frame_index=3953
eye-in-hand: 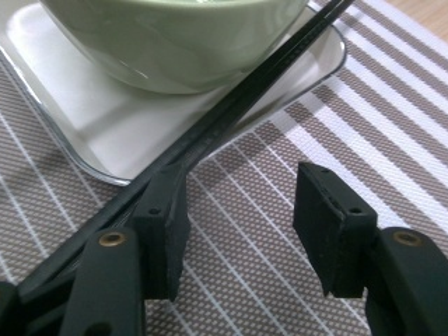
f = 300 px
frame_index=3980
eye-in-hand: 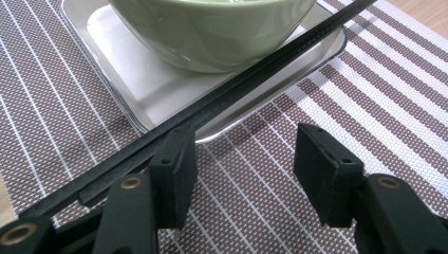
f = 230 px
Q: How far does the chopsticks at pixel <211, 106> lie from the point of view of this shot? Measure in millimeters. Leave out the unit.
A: 99
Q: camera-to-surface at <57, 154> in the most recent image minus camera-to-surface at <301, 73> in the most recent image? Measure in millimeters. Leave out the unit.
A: -37
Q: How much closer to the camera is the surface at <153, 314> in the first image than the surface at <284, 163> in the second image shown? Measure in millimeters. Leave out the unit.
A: 20
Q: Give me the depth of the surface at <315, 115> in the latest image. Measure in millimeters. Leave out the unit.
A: 142
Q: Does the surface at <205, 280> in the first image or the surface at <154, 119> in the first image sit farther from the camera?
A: surface at <154, 119> in the first image
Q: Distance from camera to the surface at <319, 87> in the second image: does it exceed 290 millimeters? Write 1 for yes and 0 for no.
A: 0
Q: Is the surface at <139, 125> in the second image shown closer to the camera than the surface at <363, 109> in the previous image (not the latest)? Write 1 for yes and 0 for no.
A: 1
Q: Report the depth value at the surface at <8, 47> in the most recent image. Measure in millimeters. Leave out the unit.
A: 151
